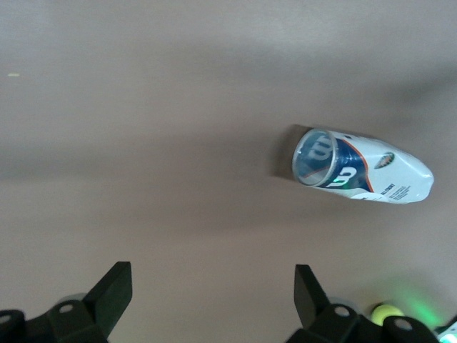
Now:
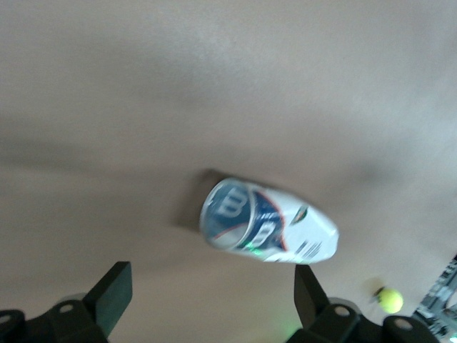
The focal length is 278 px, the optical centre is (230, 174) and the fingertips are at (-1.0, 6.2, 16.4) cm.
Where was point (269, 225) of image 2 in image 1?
[351, 167]
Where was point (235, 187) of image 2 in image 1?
[323, 135]
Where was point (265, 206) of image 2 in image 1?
[346, 150]
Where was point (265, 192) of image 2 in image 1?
[348, 139]
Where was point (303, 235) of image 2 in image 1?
[389, 178]
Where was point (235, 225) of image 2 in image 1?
[323, 167]
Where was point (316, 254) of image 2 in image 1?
[406, 195]
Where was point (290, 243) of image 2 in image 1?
[376, 184]
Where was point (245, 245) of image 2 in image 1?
[329, 183]
